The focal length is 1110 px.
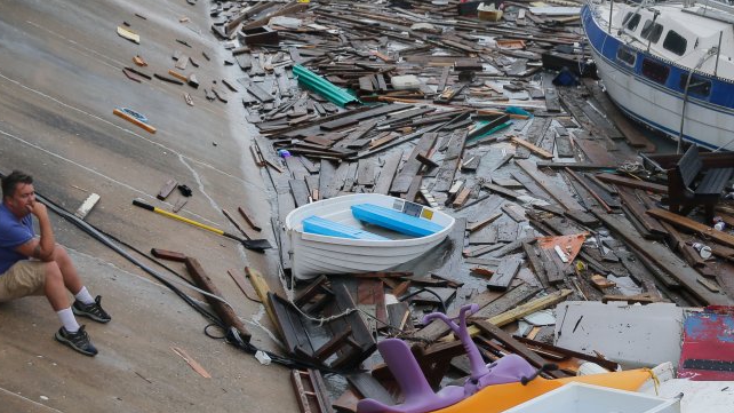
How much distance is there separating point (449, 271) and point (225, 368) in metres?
6.13

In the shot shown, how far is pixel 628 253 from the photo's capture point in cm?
1818

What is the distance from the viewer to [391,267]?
17.2 m

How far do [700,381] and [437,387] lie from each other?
10.3ft

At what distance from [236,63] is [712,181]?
15.0m

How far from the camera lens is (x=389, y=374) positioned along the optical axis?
44.7 ft

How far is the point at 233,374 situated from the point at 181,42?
17888 mm

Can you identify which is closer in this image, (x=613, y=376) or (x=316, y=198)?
(x=613, y=376)

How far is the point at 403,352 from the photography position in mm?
10911

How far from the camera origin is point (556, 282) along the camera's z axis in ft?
55.7

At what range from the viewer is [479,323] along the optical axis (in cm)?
1471

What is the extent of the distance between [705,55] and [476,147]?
17.5ft

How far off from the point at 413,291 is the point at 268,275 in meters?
2.21

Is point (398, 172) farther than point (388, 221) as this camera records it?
Yes

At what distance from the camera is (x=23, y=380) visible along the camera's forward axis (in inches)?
396

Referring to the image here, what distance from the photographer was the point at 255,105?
26814mm

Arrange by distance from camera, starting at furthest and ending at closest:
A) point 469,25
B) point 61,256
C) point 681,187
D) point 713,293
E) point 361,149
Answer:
point 469,25
point 361,149
point 681,187
point 713,293
point 61,256

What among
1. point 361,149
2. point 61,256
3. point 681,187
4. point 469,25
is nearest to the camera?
point 61,256

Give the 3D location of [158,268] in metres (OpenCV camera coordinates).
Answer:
(-2.60, 0.78, 14.12)

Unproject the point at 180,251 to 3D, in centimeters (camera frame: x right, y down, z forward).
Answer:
(-250, 60, 1512)

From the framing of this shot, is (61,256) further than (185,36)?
No

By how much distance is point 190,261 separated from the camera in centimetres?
1448

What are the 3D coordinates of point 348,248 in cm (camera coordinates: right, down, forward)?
(-27, 63, 1654)
